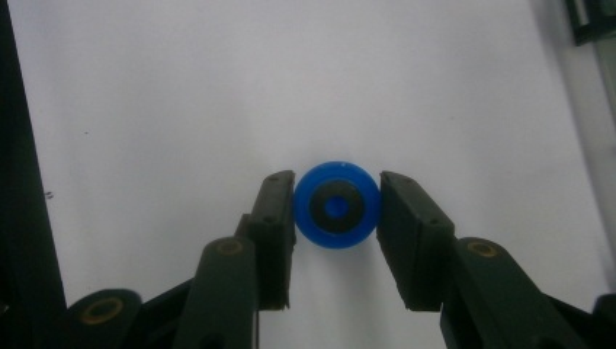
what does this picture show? it shows a black robot gripper pinching a round blue and black object over a plain whitish surface.
Quick one: depth of the white table at [182, 95]? The white table at [182, 95] sits about 13.1 cm away.
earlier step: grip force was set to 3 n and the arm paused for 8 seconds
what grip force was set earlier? the grip force was set to 3 n.
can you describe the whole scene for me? a dark two-fingered gripper is holding a round blue object with a black ring and a blue dot in the middle. below it is a plain pale surface with a few tiny dark marks. there's a dark strip along the left side and part of something dark in the top right corner.
how much behind point [427, 218] is point [455, 125] Point [455, 125] sits 6.2 cm further back.
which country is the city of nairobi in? kenya
Looking at this photo, what's the depth of point [458, 243]? About 6.8 cm from the camera.
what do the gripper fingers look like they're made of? they look like they're made of dark plastic.
